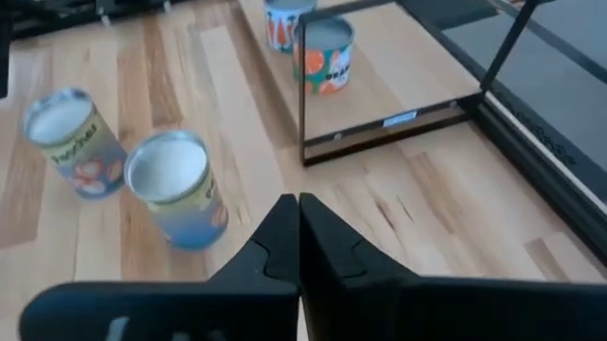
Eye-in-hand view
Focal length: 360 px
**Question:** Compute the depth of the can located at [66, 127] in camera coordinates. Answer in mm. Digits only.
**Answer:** 326

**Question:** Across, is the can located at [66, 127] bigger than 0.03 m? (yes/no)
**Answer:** Yes.

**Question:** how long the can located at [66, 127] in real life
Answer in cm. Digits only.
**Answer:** 11.6

